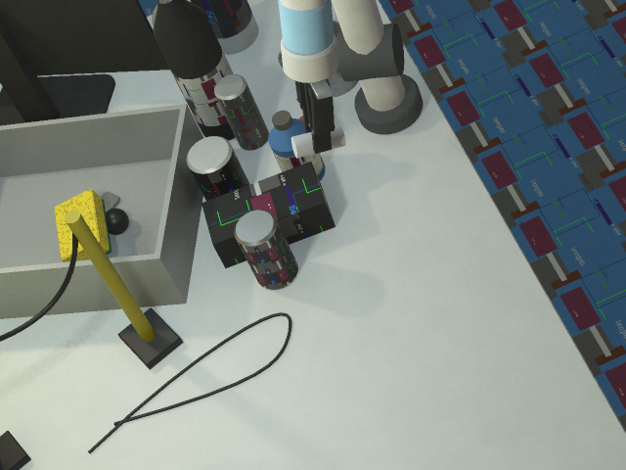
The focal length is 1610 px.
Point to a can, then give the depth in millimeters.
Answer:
[215, 167], 2459 millimeters

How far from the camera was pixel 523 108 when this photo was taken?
344.3cm

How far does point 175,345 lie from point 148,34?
507 millimetres

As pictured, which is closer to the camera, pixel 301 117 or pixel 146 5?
pixel 301 117

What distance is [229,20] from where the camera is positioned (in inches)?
106.09

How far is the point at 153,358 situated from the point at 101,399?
3.84 inches

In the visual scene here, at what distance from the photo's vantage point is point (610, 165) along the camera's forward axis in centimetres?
328.9

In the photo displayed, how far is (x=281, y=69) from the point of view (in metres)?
2.703

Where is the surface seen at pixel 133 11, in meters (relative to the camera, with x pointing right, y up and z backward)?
(-0.280, 0.349, -2.513)

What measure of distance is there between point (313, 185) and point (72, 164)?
1.528ft

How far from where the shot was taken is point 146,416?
2.353 m

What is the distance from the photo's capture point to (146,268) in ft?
7.845

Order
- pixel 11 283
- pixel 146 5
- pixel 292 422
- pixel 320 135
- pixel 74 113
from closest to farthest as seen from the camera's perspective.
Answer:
pixel 320 135, pixel 292 422, pixel 11 283, pixel 74 113, pixel 146 5

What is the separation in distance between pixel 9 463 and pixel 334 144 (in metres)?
0.691

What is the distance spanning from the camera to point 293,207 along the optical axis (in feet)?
7.971

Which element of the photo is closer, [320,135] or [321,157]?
[320,135]

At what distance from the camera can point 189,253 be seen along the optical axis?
8.174 feet

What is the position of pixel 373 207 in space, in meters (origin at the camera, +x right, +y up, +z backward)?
(0.092, 0.043, -2.472)
